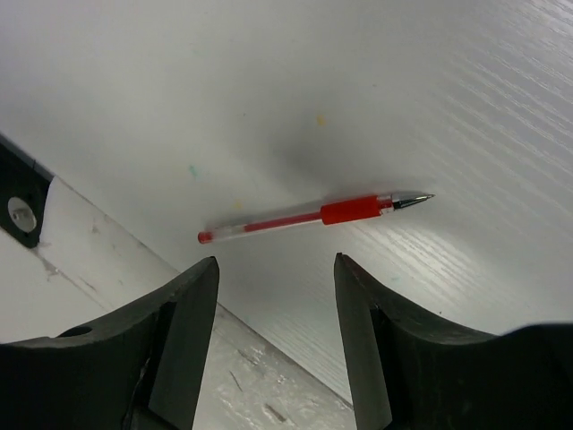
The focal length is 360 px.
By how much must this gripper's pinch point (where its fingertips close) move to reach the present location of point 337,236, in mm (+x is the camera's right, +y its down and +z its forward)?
(31, -9, 40)

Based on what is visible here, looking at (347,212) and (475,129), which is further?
(347,212)

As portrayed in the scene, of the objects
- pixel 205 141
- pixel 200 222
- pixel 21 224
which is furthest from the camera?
pixel 21 224

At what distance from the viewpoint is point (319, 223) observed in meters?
0.19

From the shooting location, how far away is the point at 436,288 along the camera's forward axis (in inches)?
7.05

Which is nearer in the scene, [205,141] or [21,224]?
[205,141]

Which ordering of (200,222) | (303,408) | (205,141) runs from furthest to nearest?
(303,408) > (200,222) > (205,141)

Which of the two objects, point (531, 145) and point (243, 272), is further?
point (243, 272)

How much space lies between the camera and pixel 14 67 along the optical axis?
9.12 inches

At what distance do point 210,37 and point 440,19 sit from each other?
4.19 inches

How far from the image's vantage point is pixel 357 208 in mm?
173

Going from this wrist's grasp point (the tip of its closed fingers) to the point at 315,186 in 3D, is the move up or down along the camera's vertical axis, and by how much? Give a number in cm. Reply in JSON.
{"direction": "up", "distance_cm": 3.5}

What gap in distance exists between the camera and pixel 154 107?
20.3 centimetres

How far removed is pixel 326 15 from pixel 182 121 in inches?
3.75

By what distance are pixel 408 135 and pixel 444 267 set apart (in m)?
0.07

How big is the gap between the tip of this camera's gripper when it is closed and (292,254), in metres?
0.06

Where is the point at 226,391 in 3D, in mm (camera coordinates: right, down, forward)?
(-46, 131, 264)

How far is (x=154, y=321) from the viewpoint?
0.08m

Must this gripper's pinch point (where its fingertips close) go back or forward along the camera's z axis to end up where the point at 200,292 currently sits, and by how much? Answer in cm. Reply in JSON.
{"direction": "back", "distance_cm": 3.0}

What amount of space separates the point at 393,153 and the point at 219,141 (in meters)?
0.09

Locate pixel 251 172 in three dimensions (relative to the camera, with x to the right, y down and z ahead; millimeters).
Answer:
(-20, -25, 194)

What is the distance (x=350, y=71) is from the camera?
15.8cm

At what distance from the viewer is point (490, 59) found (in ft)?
0.45

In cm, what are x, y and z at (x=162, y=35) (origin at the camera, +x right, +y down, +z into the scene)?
(-6.6, -9.6, 18.5)

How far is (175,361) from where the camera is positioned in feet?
0.31

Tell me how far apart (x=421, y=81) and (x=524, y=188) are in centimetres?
6.3

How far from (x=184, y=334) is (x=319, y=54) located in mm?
130
